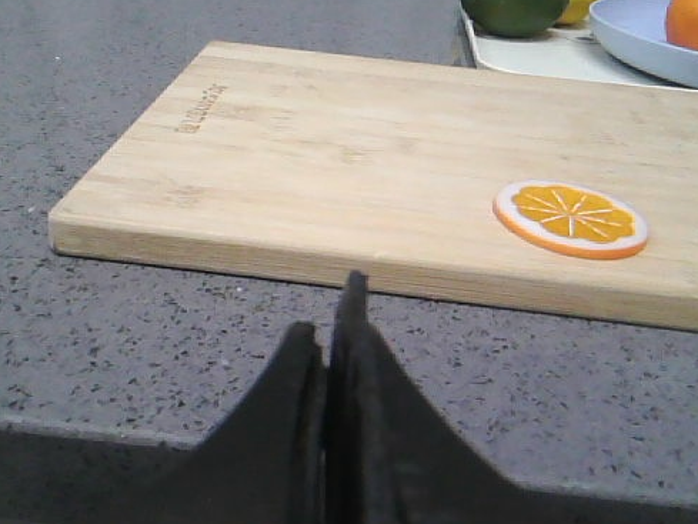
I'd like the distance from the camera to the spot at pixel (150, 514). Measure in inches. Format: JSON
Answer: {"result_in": 2.4}
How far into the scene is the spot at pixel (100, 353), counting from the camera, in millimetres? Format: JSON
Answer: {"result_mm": 216}
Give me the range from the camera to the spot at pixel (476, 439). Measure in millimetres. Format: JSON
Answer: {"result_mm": 199}
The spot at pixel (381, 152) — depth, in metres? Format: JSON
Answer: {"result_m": 0.324}
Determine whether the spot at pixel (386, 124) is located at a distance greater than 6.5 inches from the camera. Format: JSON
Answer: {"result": true}
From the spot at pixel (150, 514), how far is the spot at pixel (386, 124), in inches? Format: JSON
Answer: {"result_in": 12.0}
